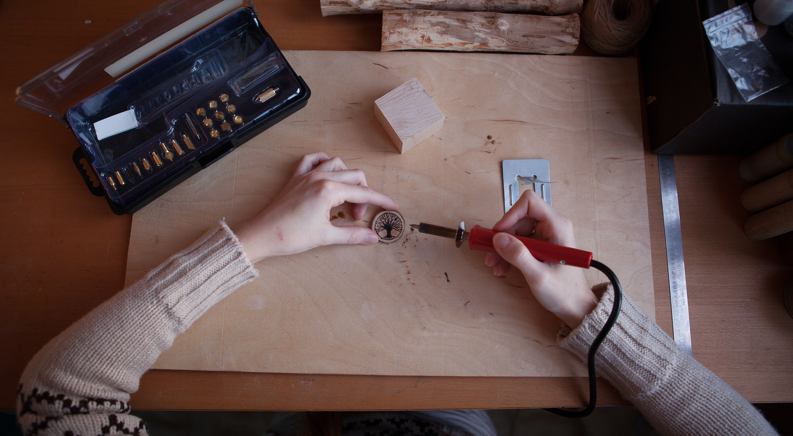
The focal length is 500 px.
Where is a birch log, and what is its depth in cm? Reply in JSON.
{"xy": [479, 31], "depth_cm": 55.9}
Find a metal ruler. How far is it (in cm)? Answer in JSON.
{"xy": [674, 253], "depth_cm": 54.1}
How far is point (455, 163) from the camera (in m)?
0.55
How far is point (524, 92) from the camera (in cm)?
56.6
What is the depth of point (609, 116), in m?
0.57
